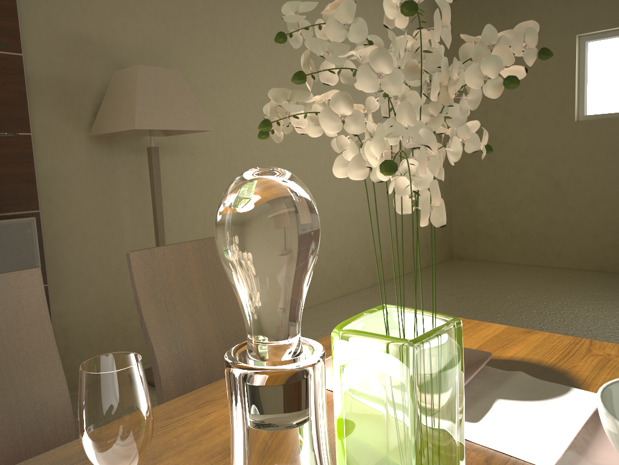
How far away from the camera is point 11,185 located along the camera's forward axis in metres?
2.76

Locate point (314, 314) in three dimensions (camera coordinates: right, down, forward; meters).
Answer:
(0.04, 0.67, 4.41)

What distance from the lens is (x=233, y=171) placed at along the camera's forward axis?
12.8 ft

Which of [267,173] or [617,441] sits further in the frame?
[617,441]

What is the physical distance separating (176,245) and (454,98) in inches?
214

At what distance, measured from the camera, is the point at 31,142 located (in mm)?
2826

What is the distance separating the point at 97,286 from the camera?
3.18m

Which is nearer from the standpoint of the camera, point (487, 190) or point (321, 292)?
point (321, 292)

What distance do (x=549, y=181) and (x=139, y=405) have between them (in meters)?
5.86

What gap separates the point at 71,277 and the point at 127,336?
0.53m

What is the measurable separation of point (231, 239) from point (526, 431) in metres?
0.77

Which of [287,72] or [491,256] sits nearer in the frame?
[287,72]

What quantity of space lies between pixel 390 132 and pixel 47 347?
106 cm

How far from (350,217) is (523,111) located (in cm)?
239

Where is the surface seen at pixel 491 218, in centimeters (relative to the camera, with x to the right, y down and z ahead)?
(209, -16, 617)

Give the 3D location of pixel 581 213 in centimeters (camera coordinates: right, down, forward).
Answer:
(280, -20, 552)

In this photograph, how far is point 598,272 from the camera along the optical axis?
5.44 m

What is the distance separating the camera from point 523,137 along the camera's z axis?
229 inches

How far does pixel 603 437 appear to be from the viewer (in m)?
0.77

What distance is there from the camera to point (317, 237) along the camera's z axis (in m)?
0.25

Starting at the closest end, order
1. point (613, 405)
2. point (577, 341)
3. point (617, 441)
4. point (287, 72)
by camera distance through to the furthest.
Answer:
point (617, 441) < point (613, 405) < point (577, 341) < point (287, 72)

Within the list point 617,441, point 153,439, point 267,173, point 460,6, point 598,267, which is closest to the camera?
point 267,173

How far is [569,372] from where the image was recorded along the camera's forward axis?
1063 millimetres
